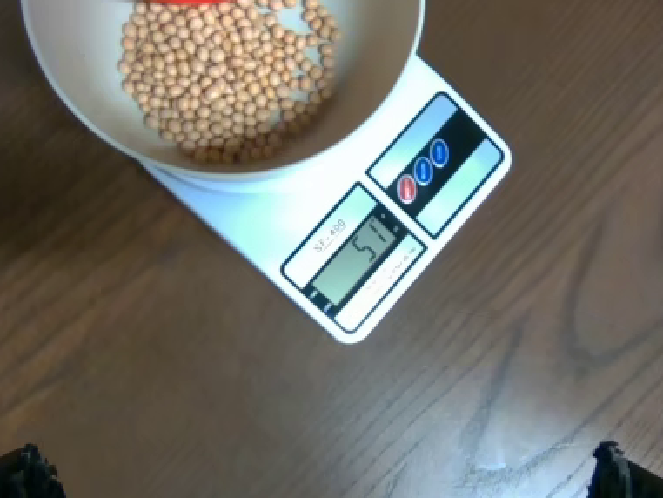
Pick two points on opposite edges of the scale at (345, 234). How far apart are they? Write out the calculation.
Actual size ≈ 15.1 cm
Opposite edges: (248, 261), (424, 63)
Apparent size = √((424 - 248)² + (261 - 63)²) = 265 px
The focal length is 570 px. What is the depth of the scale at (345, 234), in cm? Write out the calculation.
Distance = focal length × actual size / apparent size = 570 × 15.1 / 265 = 32.5 cm
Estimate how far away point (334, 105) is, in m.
0.29
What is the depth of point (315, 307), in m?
0.31
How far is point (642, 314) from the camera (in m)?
0.35
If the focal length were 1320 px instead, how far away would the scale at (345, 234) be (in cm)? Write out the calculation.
Distance = focal length × actual size / apparent size = 1320 × 15.1 / 265 = 75.2 cm
